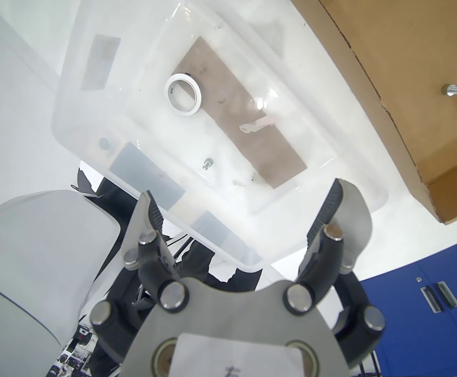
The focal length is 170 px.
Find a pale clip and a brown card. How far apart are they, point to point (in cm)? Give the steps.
Pale clip: at (257, 125), depth ≈ 23.3 cm
Brown card: at (282, 161), depth ≈ 25.3 cm
Difference in the image plane ≈ 6.1 cm
Depth difference = 25.3 - 23.3 = 2.0 cm
Distance = √(difference in the image plane² + depth difference²) = √(6.1² + 2.0²) = 6.4 cm
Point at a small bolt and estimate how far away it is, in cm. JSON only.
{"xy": [207, 164], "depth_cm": 26.1}
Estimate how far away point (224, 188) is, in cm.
28.9
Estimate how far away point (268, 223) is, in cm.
31.3
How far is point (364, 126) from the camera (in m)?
0.216
